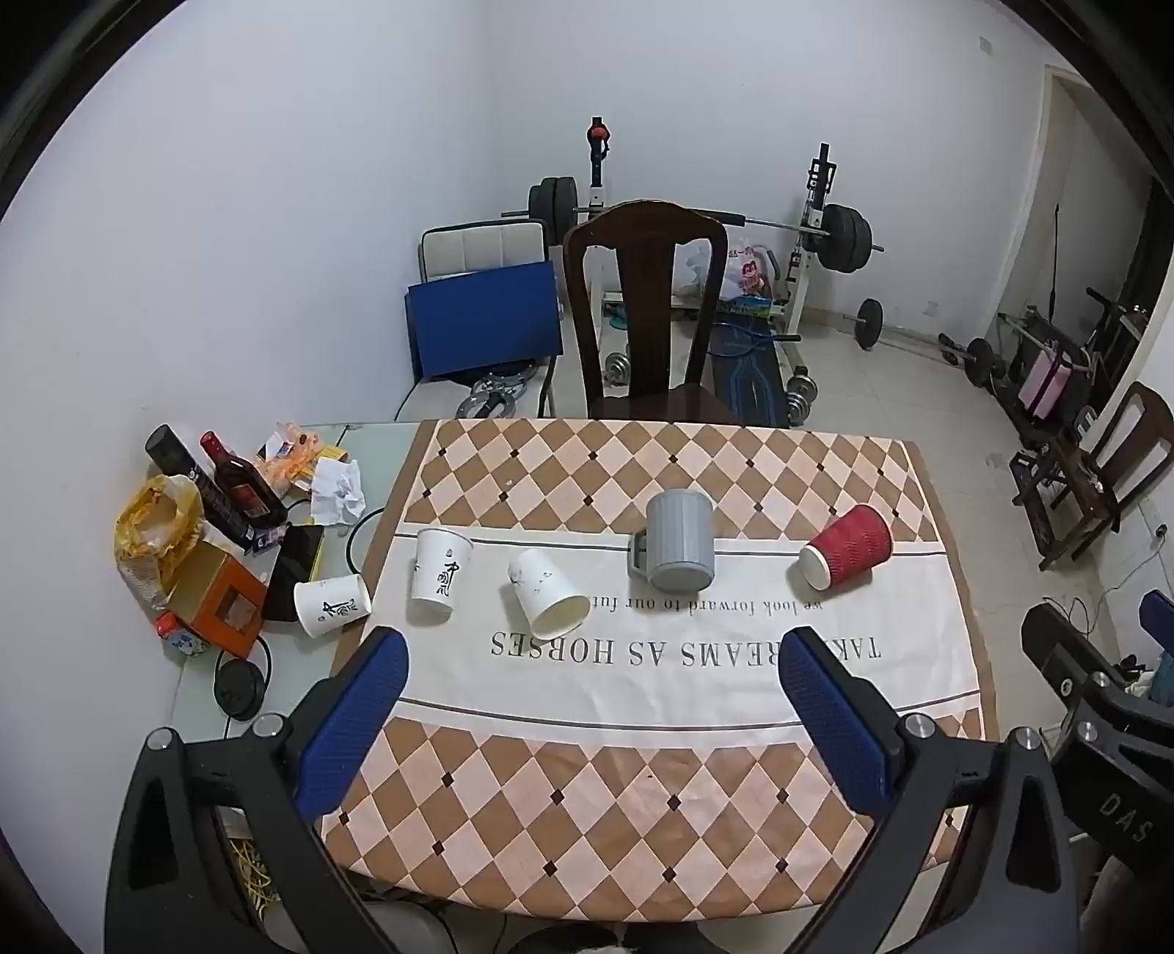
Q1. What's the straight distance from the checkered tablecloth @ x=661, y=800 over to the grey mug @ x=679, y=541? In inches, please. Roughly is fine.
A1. 11 in

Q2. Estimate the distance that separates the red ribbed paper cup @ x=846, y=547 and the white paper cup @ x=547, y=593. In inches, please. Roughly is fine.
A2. 14 in

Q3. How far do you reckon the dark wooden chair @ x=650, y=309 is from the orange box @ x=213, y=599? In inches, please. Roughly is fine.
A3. 43 in

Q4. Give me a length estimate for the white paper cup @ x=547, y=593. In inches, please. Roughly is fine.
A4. 4 in

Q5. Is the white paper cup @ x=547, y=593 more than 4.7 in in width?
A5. nope

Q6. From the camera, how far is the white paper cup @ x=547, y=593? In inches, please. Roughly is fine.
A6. 18 in

